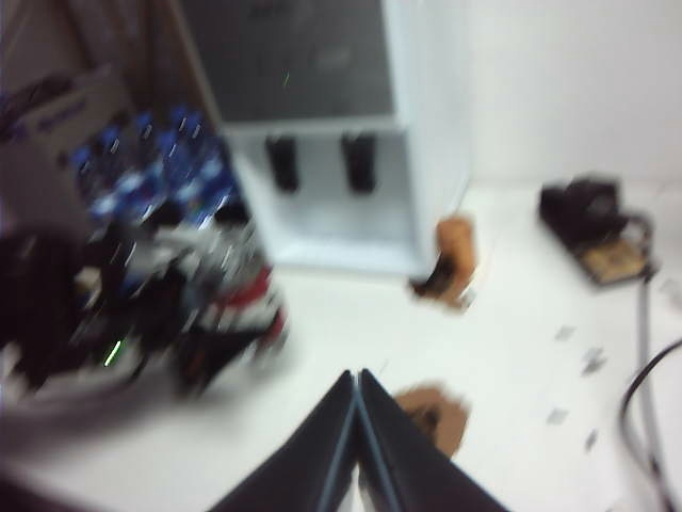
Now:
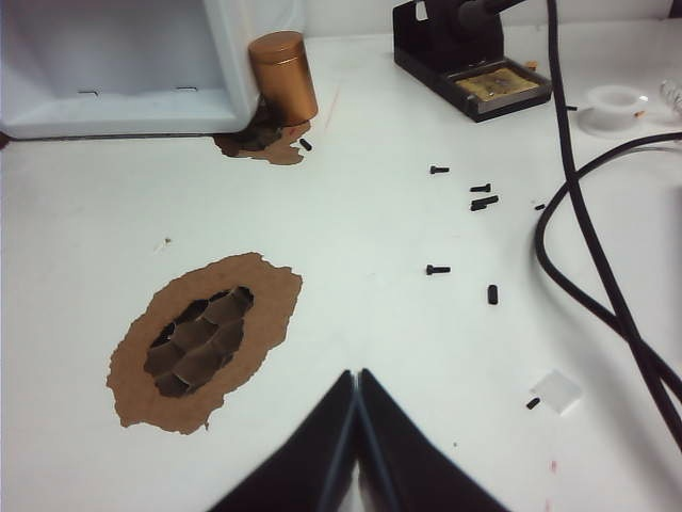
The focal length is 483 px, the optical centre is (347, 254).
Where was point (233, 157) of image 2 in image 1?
[420, 299]
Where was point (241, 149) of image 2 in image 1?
[423, 293]
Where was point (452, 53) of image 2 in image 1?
[583, 230]
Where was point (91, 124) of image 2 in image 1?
[327, 263]
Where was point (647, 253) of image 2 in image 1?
out of view
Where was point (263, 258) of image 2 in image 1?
[446, 385]
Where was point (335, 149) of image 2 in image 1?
[491, 301]
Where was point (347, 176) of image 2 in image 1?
[500, 327]
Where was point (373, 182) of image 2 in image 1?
[518, 335]
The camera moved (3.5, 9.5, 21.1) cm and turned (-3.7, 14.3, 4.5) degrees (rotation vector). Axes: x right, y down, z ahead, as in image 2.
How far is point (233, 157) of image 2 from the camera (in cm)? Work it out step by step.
Match in image 1: (420, 299)
Lens distortion: small
With the camera's turn undone = (420, 299) rotated by (3.7, -14.3, -4.5) degrees = (301, 266)
Shift in y = 266 - 157 = 109 px
Pixels from centre = 266 - 254 = 12 px
Depth = (focal length * move down - pixels from centre * move ahead) / shift = (483 * 9.5 - 12 * 21.1) / 109 = (4588.5 - 253.2) / 109 = 4335.3 / 109 = 39.8 cm
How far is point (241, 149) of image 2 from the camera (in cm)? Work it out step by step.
Match in image 1: (423, 293)
Lens distortion: small
With the camera's turn undone = (423, 293) rotated by (3.7, -14.3, -4.5) degrees = (303, 260)
Shift in y = 260 - 149 = 111 px
Pixels from centre = 260 - 254 = 6 px
Depth = (focal length * move down - pixels from centre * move ahead) / shift = (483 * 9.5 - 6 * 21.1) / 111 = (4588.5 - 126.6) / 111 = 4461.9 / 111 = 40.2 cm
